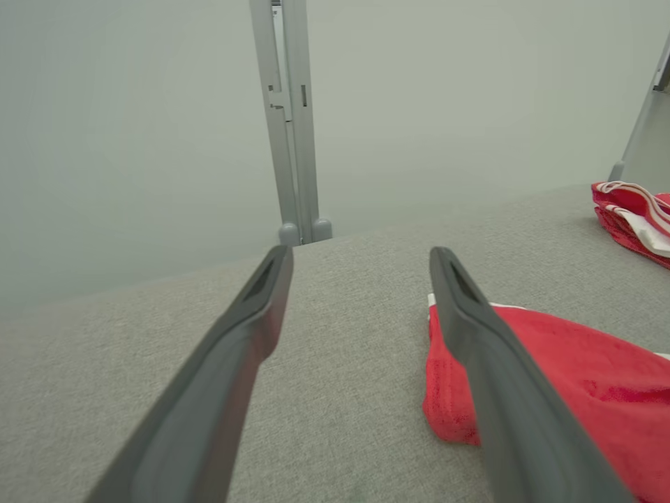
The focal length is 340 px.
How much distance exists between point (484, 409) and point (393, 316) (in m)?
0.224

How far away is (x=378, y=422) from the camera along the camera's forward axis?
0.714 feet

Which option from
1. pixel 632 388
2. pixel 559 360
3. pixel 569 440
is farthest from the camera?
pixel 559 360

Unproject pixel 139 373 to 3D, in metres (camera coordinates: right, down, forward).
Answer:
(-0.144, 0.090, 0.258)

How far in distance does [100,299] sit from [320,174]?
0.425m

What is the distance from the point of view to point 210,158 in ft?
1.924

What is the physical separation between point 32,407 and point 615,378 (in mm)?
377

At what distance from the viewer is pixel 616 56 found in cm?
72.7

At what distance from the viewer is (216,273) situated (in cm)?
36.8

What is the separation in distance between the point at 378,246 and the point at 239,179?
342 millimetres

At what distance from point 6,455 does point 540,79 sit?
95.4 centimetres

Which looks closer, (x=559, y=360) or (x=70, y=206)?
(x=559, y=360)

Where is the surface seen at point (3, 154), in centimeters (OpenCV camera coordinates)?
(-48.1, -14.1, 48.9)

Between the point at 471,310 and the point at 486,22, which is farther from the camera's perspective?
the point at 486,22

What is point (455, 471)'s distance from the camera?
192 millimetres

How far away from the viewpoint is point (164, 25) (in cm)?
46.9

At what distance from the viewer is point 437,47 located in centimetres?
59.2

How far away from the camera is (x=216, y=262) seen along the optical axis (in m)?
0.693

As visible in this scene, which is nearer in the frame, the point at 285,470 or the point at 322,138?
the point at 285,470

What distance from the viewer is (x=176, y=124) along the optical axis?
0.542 metres

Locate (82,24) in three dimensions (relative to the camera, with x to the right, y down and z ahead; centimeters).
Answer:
(-33.7, -30.2, 44.1)

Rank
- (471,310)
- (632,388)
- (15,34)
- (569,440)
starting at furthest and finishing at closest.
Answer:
(15,34) > (632,388) > (471,310) > (569,440)

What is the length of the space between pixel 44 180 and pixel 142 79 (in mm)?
219
